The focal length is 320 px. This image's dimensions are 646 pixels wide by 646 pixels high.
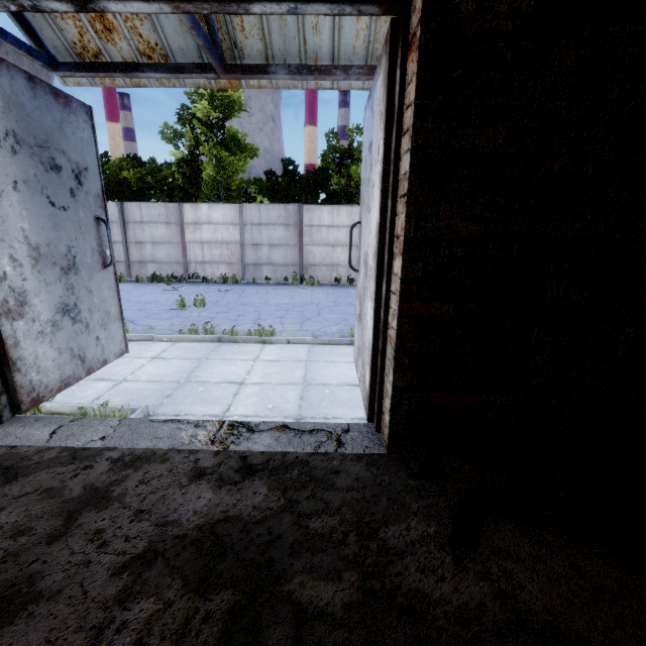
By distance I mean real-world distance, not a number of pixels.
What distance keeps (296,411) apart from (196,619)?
3493 mm

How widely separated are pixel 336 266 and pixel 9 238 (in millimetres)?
14424

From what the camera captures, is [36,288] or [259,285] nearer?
[36,288]

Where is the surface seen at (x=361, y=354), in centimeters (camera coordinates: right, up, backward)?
(30, -24, -249)

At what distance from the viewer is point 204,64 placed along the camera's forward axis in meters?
2.78

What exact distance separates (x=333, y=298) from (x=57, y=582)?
1170 centimetres

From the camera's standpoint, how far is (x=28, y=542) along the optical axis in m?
1.26

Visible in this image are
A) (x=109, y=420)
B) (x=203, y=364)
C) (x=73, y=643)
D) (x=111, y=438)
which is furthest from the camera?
(x=203, y=364)

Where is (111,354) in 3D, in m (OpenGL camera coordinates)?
(-1.96, -0.29, -2.99)

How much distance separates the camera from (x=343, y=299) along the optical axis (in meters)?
12.4

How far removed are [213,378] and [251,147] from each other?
16.0 meters

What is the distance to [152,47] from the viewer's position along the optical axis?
2.72m

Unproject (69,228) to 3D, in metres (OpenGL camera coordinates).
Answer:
(-1.94, 0.72, -2.47)

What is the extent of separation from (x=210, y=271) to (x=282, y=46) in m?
14.6

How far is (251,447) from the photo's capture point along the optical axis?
1.84 meters

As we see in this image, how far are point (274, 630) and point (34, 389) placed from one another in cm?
224

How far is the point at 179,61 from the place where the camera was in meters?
2.82

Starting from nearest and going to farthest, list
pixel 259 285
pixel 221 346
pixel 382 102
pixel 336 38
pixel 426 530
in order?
pixel 426 530 → pixel 382 102 → pixel 336 38 → pixel 221 346 → pixel 259 285

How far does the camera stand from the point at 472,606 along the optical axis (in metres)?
1.06

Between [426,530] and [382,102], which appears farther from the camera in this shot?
[382,102]

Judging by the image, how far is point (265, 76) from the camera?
2822 millimetres

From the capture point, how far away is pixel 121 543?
126 cm

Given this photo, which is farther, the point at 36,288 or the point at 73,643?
the point at 36,288
